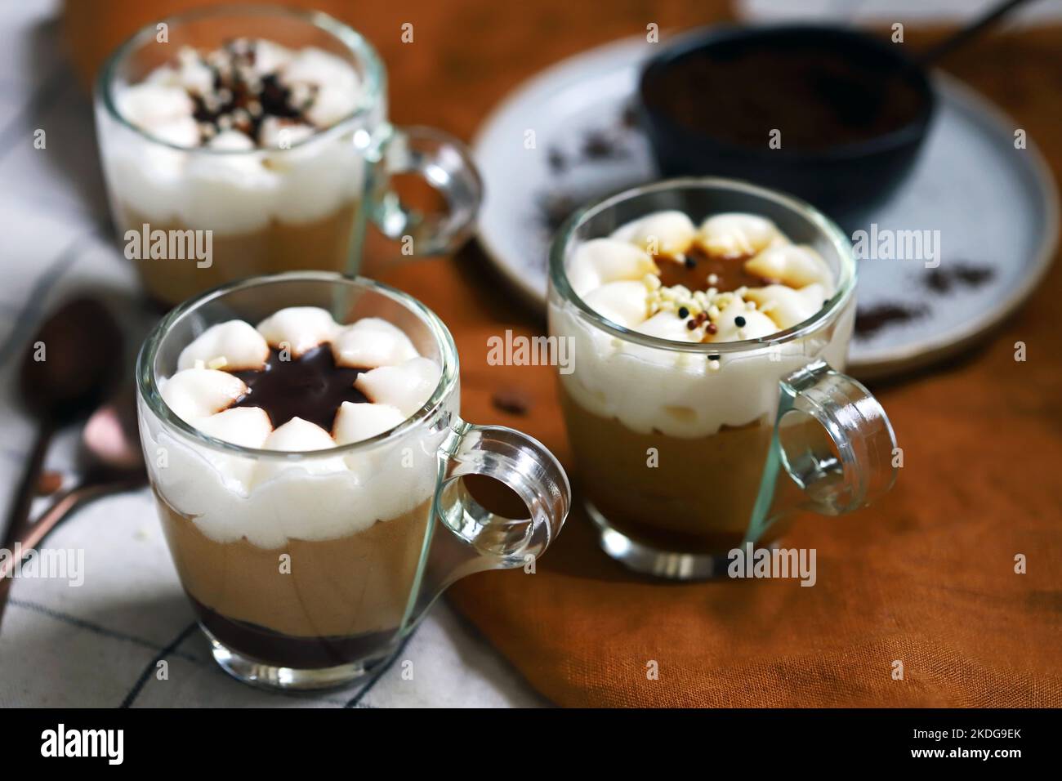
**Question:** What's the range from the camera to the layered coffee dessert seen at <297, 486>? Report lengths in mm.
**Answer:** 460 millimetres.

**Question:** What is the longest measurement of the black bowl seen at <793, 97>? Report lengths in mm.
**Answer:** 98 millimetres.

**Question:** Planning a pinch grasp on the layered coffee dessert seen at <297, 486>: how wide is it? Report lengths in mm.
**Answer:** 69 millimetres.

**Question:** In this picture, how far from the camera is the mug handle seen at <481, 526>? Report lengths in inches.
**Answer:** 19.6 inches.

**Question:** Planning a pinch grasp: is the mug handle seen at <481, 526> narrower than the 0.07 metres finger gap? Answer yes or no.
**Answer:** Yes.

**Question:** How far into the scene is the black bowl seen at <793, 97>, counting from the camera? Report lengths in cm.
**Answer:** 66.2 centimetres.

